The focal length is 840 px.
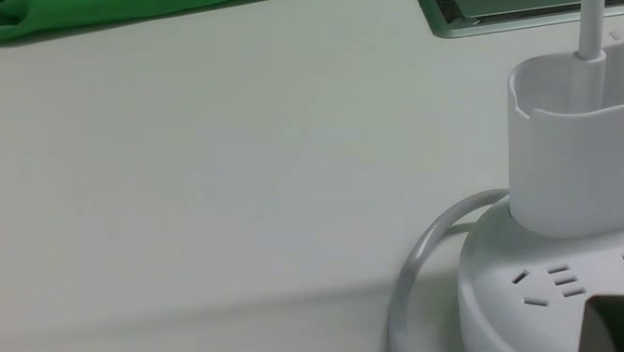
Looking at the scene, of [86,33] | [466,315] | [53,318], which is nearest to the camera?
[466,315]

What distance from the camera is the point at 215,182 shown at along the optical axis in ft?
1.48

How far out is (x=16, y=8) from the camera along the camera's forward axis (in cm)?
65.2

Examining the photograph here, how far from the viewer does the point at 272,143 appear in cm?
47.6

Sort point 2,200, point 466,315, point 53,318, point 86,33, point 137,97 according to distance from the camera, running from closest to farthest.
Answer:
point 466,315, point 53,318, point 2,200, point 137,97, point 86,33

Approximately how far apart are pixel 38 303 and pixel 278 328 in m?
0.12

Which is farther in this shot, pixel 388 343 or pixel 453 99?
pixel 453 99

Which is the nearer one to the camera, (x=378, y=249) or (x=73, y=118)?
(x=378, y=249)

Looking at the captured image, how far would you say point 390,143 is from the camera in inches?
18.07

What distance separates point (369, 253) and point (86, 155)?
0.651 ft

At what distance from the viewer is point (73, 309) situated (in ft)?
1.26

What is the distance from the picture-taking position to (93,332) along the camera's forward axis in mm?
368

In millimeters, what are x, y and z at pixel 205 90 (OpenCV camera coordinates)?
(-69, -55, 539)

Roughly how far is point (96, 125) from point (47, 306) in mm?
162

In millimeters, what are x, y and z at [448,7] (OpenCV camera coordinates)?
(97, -119, 588)

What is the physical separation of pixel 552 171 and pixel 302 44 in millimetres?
300

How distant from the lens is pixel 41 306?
1.276ft

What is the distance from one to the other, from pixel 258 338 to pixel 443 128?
174 mm

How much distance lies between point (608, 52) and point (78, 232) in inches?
10.59

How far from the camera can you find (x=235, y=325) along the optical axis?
0.36 metres

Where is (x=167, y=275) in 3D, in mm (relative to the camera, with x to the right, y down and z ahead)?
(-67, 46, 393)

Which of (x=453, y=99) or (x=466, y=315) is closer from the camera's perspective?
(x=466, y=315)

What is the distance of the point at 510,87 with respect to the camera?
1.005 ft
